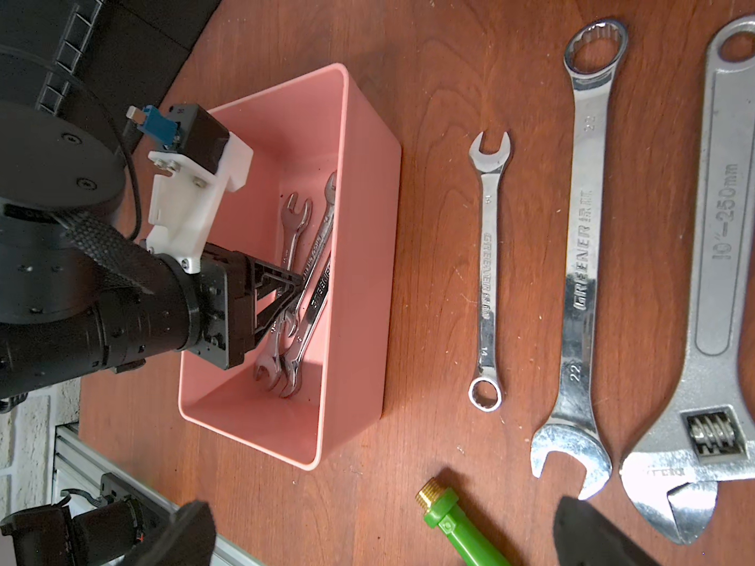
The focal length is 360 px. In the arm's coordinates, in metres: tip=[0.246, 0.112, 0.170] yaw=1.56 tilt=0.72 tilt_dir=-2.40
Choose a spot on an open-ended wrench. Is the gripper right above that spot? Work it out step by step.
Open-ended wrench: at (491, 164)
Going straight down, the gripper lands at: (521, 412)
Error right in the picture ≈ -0.018 m
Error up in the picture ≈ 0.154 m
Picture right, in the arm's axes = (cos(yaw), sin(yaw)) = (cos(1.56), sin(1.56)) = (0.011, 1.000)
Picture up, in the arm's axes = (-sin(yaw), cos(yaw)) = (-1.000, 0.011)
Move = error right × picture right + error up × picture up = -0.018 × (0.011, 1.000) + 0.154 × (-1.000, 0.011) = (-0.154, -0.016) m
Goal = tip + move = (0.246, 0.112) + (-0.154, -0.016) = (0.092, 0.096) m
Distance to move = √((-0.154)² + (-0.016)²) = 0.155 m
Lined up (within 0.02 m)? 0.155 ≥ 0.02, so no
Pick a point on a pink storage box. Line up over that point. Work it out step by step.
Pink storage box: at (312, 128)
Going straight down, the gripper lands at: (521, 412)
Error right in the picture ≈ -0.154 m
Error up in the picture ≈ 0.200 m
Picture right, in the arm's axes = (cos(yaw), sin(yaw)) = (cos(1.56), sin(1.56)) = (0.011, 1.000)
Picture up, in the arm's axes = (-sin(yaw), cos(yaw)) = (-1.000, 0.011)
Move = error right × picture right + error up × picture up = -0.154 × (0.011, 1.000) + 0.200 × (-1.000, 0.011) = (-0.202, -0.152) m
Goal = tip + move = (0.246, 0.112) + (-0.202, -0.152) = (0.044, -0.040) m
Distance to move = √((-0.202)² + (-0.152)²) = 0.253 m
Lined up before moving (within 0.02 m)? 0.253 ≥ 0.02, so no
